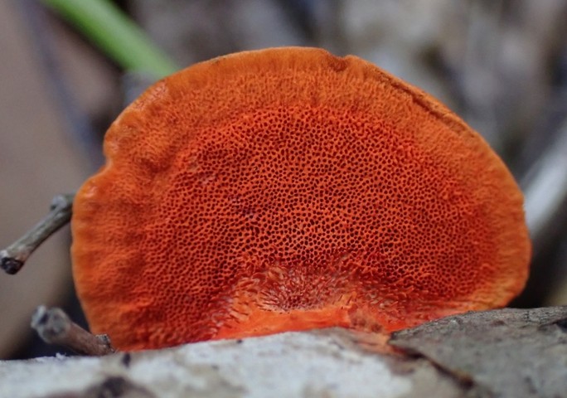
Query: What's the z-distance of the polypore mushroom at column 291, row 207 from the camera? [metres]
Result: 0.070m
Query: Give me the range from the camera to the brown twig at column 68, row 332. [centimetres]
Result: 5.7cm
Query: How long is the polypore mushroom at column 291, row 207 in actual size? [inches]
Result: 1.3in
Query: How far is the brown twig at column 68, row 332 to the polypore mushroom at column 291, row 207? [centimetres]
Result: 2.0cm
